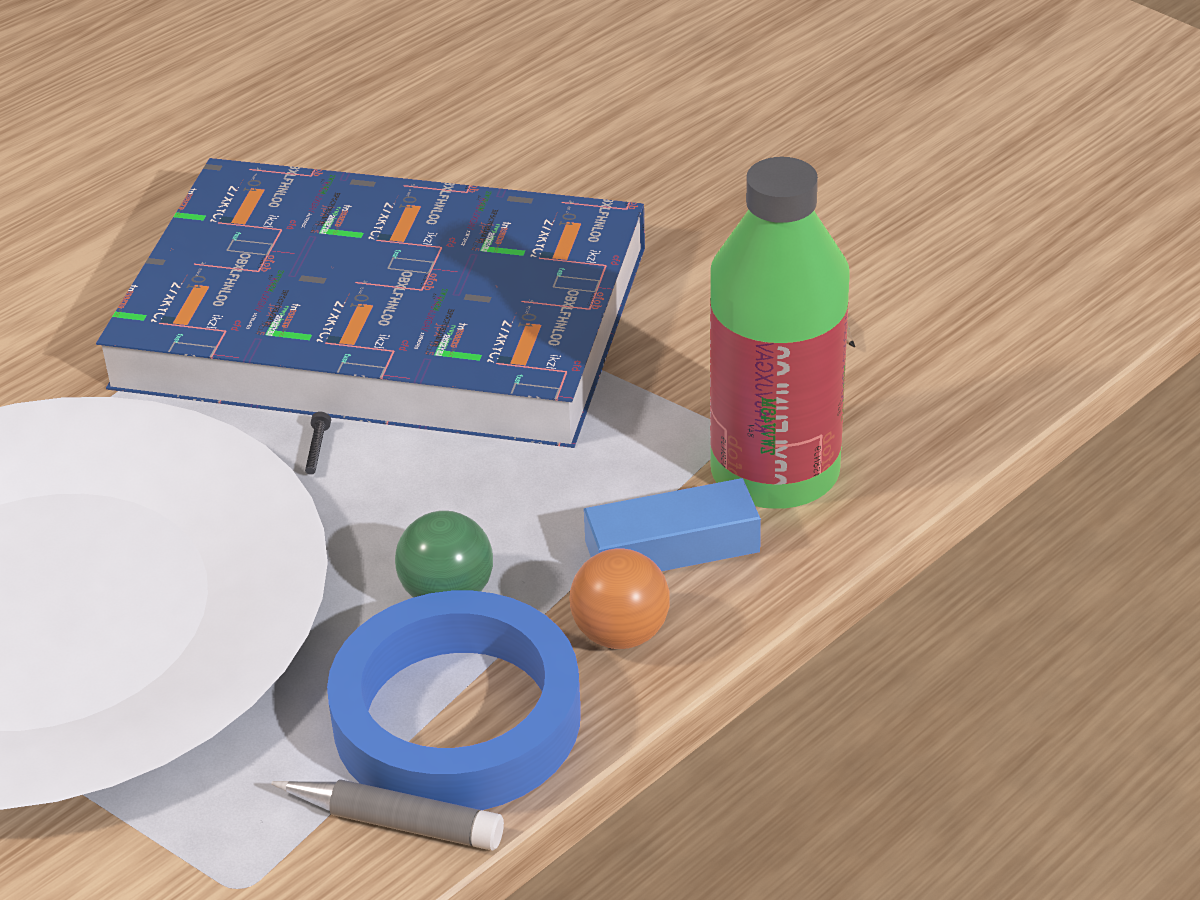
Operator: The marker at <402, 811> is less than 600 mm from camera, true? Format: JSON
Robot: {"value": false}
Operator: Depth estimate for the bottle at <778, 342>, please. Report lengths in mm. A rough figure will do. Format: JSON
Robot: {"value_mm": 1018}
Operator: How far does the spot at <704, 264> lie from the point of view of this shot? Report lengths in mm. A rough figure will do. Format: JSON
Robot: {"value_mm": 1224}
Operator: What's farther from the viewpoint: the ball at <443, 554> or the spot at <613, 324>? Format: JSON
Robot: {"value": "spot at <613, 324>"}
